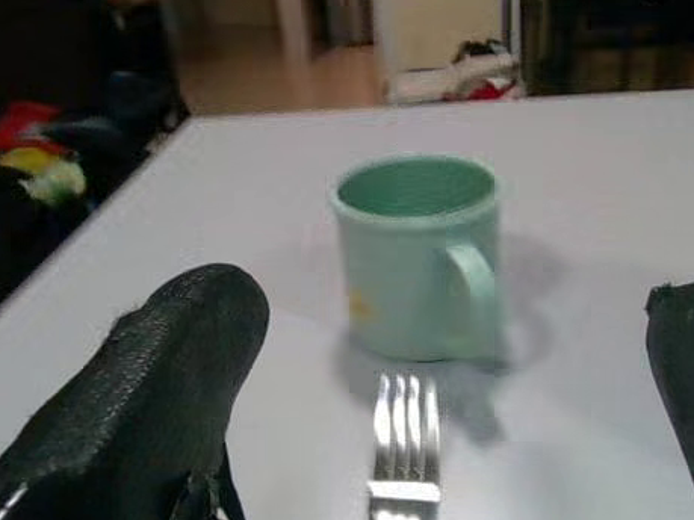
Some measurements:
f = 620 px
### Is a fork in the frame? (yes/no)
Yes

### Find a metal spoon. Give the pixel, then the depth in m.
I can't find the metal spoon in this picture.

